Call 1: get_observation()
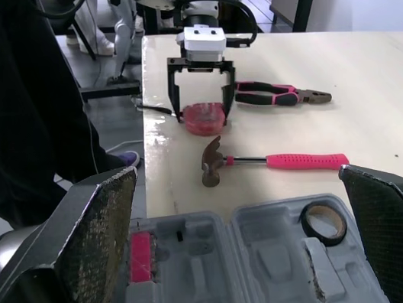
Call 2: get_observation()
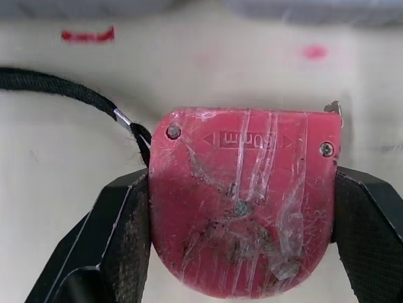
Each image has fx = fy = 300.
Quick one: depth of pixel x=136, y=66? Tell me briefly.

The range from the camera to pixel x=136, y=66 is 0.106 metres.

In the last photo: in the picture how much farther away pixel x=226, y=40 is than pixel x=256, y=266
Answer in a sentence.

The front-to-back separation from pixel x=256, y=266 back to pixel x=226, y=40 is 0.021 metres.

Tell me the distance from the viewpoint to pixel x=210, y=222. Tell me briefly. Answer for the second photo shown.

The camera's distance to pixel x=210, y=222 comes out to 0.087 metres.

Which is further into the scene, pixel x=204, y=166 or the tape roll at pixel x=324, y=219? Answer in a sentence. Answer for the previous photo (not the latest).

Of the two, pixel x=204, y=166 and the tape roll at pixel x=324, y=219, the farther is pixel x=204, y=166.

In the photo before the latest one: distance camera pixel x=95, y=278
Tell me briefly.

The depth of pixel x=95, y=278 is 0.067 metres.

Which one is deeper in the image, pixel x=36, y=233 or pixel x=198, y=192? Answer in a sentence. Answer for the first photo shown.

Comparing pixel x=198, y=192 with pixel x=36, y=233, the object at greater depth is pixel x=198, y=192.

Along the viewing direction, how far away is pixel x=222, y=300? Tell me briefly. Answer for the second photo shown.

The range from the camera to pixel x=222, y=300 is 0.094 metres.

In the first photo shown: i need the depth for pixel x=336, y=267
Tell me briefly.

The distance between the lens and pixel x=336, y=267 is 0.253 metres.

